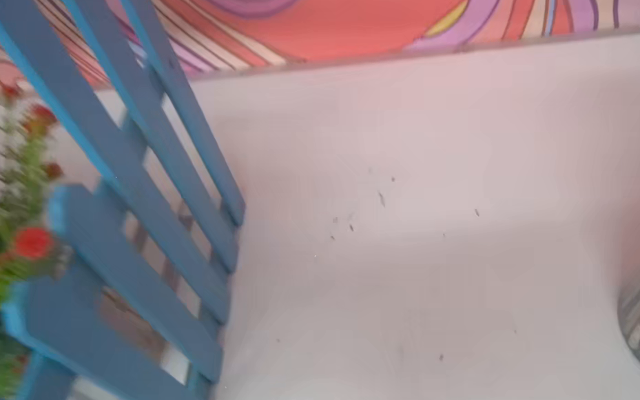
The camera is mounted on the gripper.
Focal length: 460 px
foreground pick, the surface at (583, 309) vs the surface at (195, 11): surface at (583, 309)
the surface at (195, 11) to the surface at (244, 390) straight line (inches): 13.8
depth reading for the surface at (610, 396) (inches): 10.3
